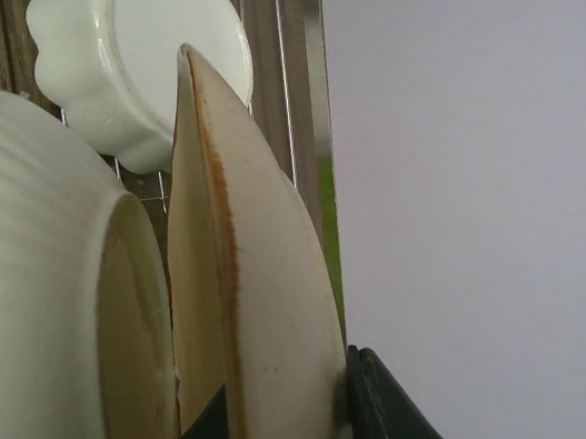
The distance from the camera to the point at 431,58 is 47.0 cm.
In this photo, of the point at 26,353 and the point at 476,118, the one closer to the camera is the point at 26,353.
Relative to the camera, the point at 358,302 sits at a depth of 55.6 cm.
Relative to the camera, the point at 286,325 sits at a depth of 7.2 cm.
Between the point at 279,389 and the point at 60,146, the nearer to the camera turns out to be the point at 279,389.
